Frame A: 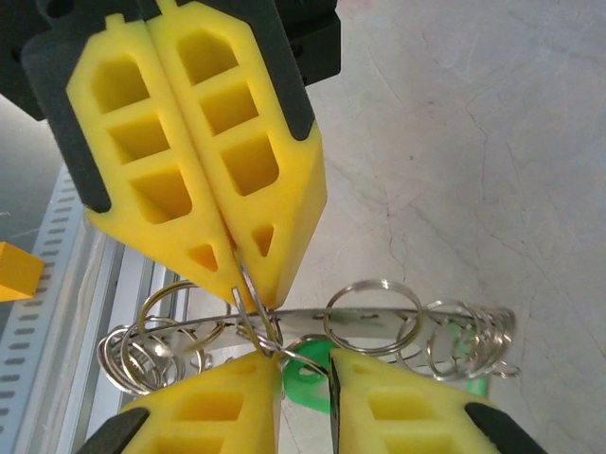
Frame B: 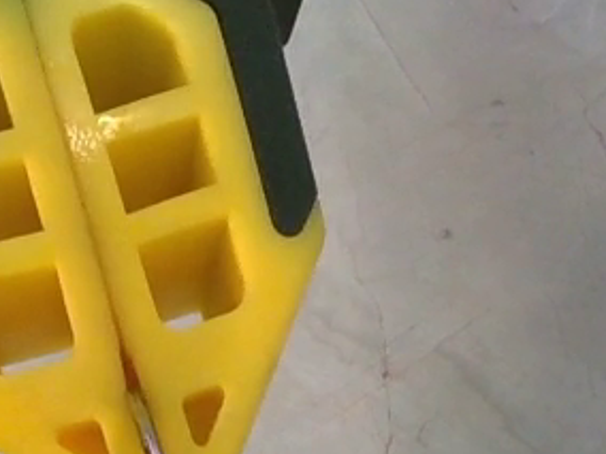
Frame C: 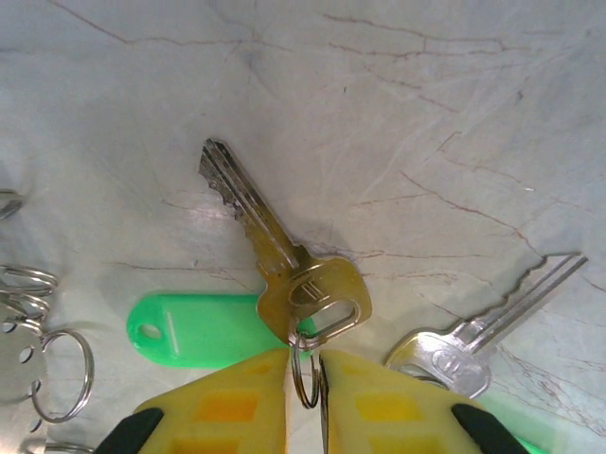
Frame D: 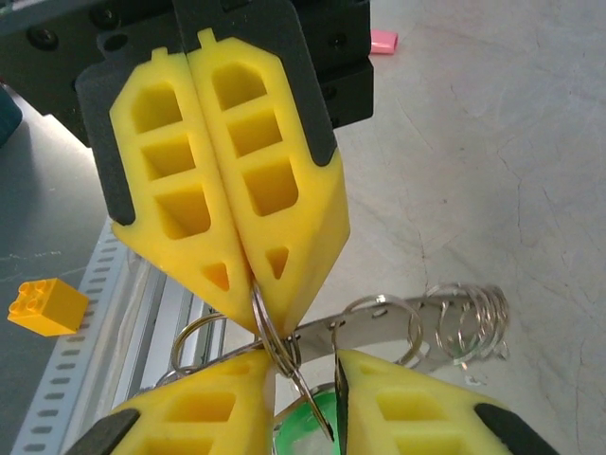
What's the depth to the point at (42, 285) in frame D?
286 mm
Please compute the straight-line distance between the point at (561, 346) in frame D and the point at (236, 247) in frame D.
229 mm
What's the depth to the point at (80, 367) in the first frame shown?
261 mm
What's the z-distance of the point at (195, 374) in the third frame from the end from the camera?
88 mm
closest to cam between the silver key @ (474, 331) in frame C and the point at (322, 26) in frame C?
The point at (322, 26) in frame C
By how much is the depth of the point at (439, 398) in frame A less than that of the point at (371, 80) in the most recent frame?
61 mm
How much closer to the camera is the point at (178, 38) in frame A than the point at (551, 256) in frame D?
176 mm
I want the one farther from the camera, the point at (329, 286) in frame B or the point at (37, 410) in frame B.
The point at (329, 286) in frame B
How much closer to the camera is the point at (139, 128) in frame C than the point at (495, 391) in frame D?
138 mm
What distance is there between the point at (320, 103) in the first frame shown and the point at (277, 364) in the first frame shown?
290 mm
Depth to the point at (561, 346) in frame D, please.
217 mm
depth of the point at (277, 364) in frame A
87 mm
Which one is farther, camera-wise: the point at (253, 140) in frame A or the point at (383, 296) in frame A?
The point at (383, 296) in frame A
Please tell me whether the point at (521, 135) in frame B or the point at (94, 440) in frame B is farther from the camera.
The point at (521, 135) in frame B
